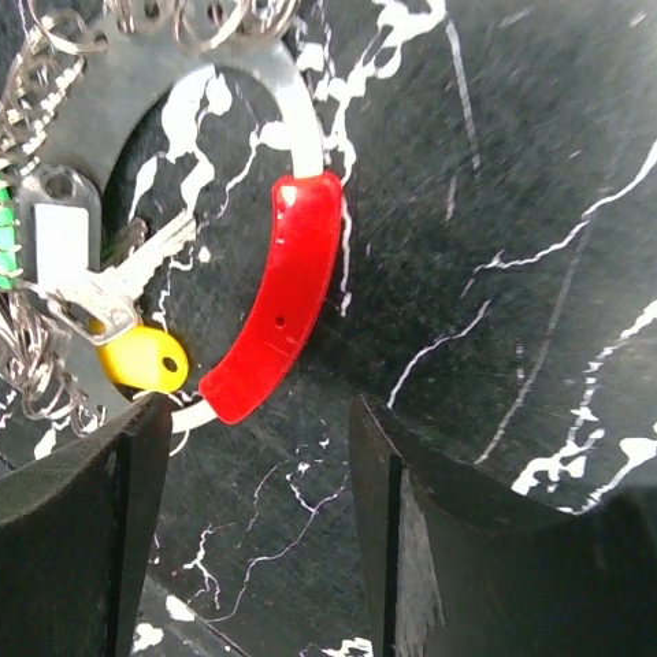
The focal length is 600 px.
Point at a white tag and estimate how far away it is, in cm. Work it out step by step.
Position in the image: (62, 222)
Endpoints: (61, 205), (61, 284)
Span in pixels = 284 - 205 = 79 px
Actual span ≈ 2.4 cm
Distance from the camera = focal length × actual span / span in pixels = 600 × 2.4 / 79 = 18.2 cm
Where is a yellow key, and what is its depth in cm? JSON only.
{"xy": [143, 356], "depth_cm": 19.1}
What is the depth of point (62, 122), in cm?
17.0
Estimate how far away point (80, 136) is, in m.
0.170
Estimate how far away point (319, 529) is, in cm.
19.7
